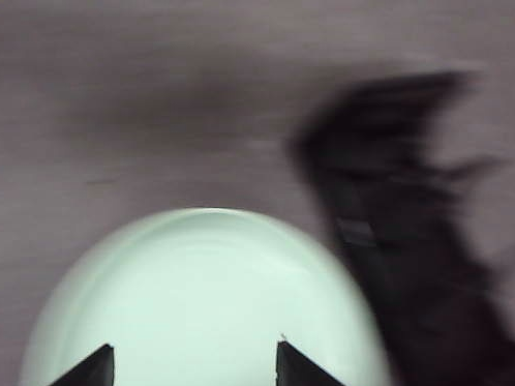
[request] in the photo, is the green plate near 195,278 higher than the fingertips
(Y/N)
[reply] Y.
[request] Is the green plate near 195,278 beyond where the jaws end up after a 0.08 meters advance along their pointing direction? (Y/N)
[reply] Y.
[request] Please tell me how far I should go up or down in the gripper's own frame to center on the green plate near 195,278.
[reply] 0.049 meters down.
